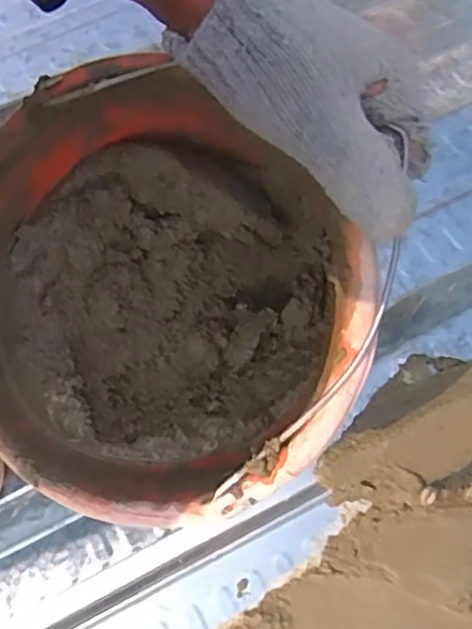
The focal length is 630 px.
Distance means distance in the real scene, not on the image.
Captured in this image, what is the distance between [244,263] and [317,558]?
241mm

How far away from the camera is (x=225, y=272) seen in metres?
0.432

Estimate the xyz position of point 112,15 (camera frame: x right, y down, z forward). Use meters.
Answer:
(-0.121, -0.294, 0.581)

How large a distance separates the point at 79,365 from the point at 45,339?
2.7cm

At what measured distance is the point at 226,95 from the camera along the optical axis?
0.900ft

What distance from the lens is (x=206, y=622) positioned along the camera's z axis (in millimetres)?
494

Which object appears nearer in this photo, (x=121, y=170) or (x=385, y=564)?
(x=121, y=170)

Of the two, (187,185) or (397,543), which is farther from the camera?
(397,543)

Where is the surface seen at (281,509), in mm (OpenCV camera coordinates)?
(31, 148, 507)

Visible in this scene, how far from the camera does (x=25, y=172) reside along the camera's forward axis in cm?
36.4

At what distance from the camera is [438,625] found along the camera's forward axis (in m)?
0.505

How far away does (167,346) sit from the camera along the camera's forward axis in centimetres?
41.1

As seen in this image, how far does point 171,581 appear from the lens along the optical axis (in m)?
0.489

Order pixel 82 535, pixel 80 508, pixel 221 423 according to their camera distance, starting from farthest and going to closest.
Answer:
pixel 82 535 → pixel 221 423 → pixel 80 508

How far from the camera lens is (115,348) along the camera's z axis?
398mm

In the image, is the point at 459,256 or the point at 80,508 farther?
the point at 459,256

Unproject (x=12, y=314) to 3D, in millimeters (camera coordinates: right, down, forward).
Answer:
(-141, -1, 380)

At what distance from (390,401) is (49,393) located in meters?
0.288

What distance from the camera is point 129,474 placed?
35.5cm

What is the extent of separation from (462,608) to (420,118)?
1.255 ft

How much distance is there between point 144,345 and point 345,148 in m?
0.196

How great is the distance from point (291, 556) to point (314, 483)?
5.7cm

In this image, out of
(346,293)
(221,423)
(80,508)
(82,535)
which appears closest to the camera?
(346,293)
